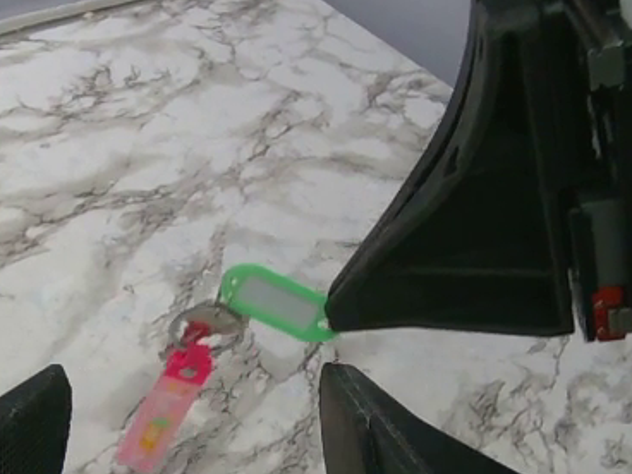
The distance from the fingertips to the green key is 0.100 m.
